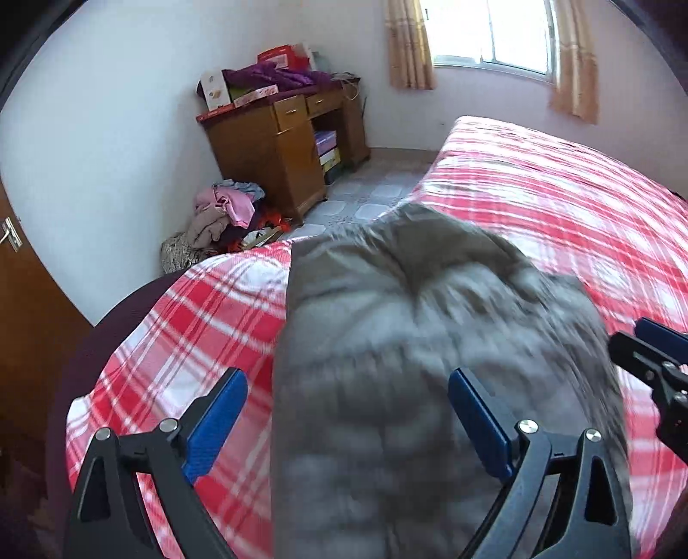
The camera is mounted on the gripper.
<question>Work out how far point [325, 277] is from the camera's viewpoint. Use centimeters.</question>
<answer>16.5 centimetres</answer>
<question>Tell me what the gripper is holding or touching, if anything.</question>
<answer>The gripper doesn't appear to be holding anything; its open jaws are in front of a grey, puffy piece of fabric.</answer>
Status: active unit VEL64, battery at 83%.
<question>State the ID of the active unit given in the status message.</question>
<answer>The active unit is VEL64.</answer>
<question>Tell me the distance from the viewpoint to point [393, 182]. Use centimeters.</question>
<answer>175.7 centimetres</answer>
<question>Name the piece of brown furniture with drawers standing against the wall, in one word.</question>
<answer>Desk</answer>
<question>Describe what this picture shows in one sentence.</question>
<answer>A bedroom with a grey puffy fabric item lying on a bed with red and white plaid bedding, a cluttered wooden desk and a pile of clothes by the wall, a curtained window, and dark gripper jaws with blue pads in the foreground.</answer>
<question>What's the front-to-back distance from the wooden desk at [280, 145] to point [379, 162], relative to the camera? Use centimeters.</question>
<answer>87.5 centimetres</answer>
